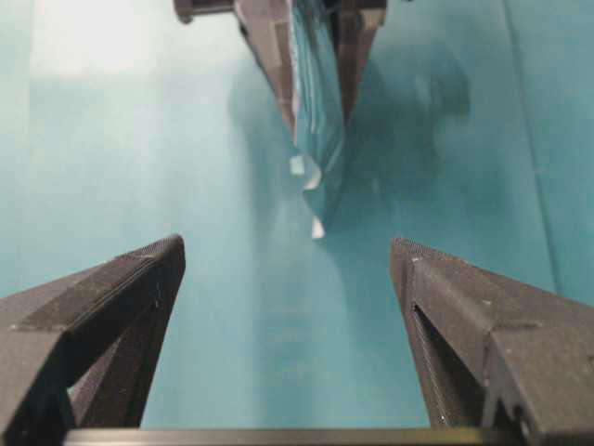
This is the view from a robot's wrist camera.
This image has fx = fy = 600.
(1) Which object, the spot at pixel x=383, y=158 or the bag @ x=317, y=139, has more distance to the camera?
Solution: spot at pixel x=383, y=158
